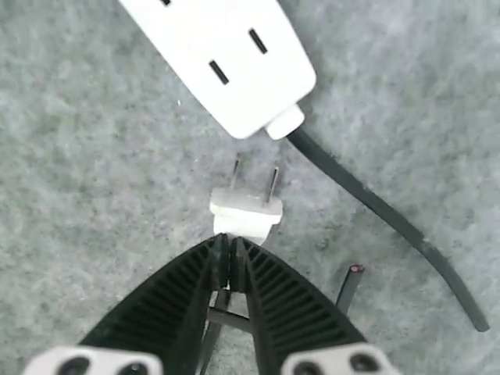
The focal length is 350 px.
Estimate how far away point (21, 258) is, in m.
0.12
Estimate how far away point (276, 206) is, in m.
0.12
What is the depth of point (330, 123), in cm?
11.1
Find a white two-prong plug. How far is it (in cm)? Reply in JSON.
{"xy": [245, 215], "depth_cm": 11.8}
